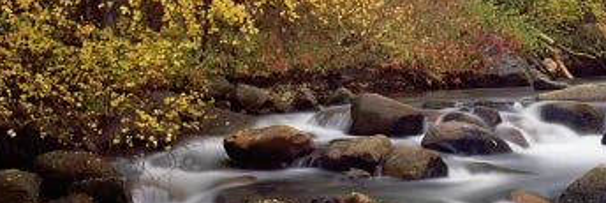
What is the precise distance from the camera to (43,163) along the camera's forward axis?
818cm

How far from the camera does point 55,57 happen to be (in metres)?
6.67

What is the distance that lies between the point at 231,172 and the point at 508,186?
3558mm

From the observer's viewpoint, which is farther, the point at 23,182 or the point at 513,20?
the point at 513,20

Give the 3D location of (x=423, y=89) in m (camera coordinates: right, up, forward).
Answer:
(2.72, 0.28, 16.50)

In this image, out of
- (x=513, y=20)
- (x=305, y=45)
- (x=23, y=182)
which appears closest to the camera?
(x=23, y=182)

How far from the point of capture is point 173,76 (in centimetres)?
1170

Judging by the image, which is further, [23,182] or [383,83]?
[383,83]

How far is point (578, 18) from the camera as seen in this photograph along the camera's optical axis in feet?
68.3

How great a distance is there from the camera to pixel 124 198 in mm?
8187

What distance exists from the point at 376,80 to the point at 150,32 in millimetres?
9145

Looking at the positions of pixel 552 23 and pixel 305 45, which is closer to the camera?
pixel 305 45

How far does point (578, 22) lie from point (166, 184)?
15606mm

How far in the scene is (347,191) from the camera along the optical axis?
8725 millimetres

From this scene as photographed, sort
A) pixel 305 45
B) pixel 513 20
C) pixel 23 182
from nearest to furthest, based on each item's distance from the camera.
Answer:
pixel 23 182 < pixel 305 45 < pixel 513 20

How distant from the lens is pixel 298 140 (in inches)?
395

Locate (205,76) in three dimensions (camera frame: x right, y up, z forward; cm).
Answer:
(-167, 42, 1282)

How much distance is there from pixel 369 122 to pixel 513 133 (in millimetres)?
2270

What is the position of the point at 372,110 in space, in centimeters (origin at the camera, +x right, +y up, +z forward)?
(111, -14, 1165)

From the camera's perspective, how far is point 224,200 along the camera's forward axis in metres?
8.61

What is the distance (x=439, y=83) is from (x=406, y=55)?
1241 millimetres

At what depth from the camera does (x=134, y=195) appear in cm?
862

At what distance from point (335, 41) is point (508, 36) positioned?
18.6 ft
